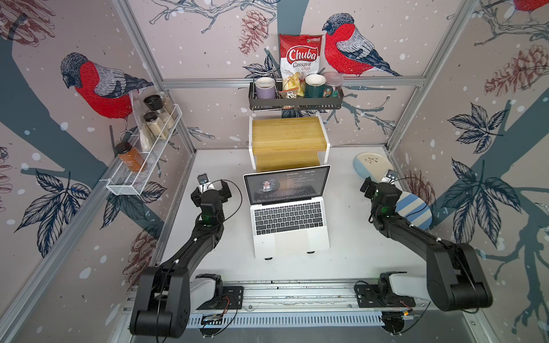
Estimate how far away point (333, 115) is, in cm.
115.6
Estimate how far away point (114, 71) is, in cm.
71.3
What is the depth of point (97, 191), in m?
0.61
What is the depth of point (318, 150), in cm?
76.9
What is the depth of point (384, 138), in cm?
126.8
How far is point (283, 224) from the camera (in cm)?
84.8
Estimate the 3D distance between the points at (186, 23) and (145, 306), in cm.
91.2
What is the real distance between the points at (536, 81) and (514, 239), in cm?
44.6
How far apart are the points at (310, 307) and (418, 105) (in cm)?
102.3
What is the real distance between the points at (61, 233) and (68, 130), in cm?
26.7
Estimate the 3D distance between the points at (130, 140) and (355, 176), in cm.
102.3
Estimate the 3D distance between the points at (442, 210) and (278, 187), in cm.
71.6
